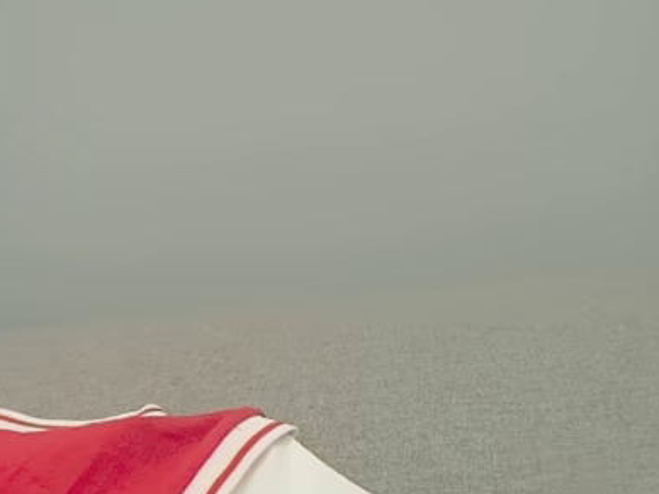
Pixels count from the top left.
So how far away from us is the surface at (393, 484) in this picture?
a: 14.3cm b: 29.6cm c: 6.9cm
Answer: b
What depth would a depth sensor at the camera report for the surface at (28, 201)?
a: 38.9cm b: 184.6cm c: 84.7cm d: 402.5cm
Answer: c
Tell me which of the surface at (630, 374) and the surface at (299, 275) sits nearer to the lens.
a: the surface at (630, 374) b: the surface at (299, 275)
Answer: a
